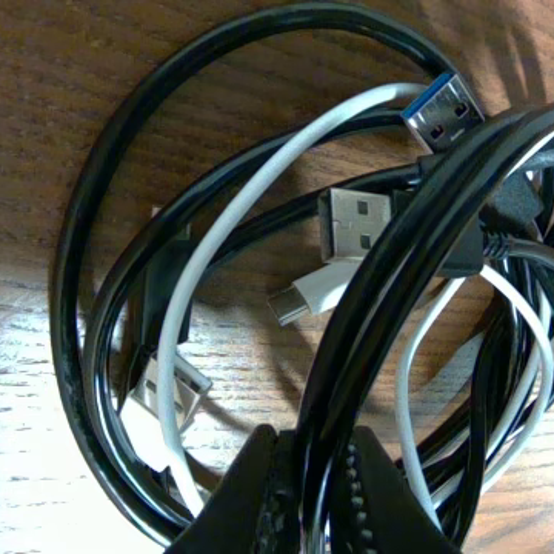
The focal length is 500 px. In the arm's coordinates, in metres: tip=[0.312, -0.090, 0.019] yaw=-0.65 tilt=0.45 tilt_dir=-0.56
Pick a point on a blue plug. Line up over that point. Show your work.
Blue plug: pixel (445, 113)
Going straight down, the gripper lands at: (310, 454)
Error right in the picture ≈ 0.043 m
Error up in the picture ≈ 0.058 m
Picture right, in the arm's axes = (cos(yaw), sin(yaw)) = (cos(-0.65), sin(-0.65)) = (0.796, -0.605)
Picture up, in the arm's axes = (-sin(yaw), cos(yaw)) = (0.605, 0.796)
Move = error right · picture right + error up · picture up = 0.043 · (0.796, -0.605) + 0.058 · (0.605, 0.796) = (0.069, 0.020) m
Goal = tip + move = (0.312, -0.090) + (0.069, 0.020) = (0.381, -0.070) m
Distance to move = √(0.069² + 0.020²) = 0.072 m
Lined up before the move (within 0.02 m)? 0.072 ≥ 0.02, so no
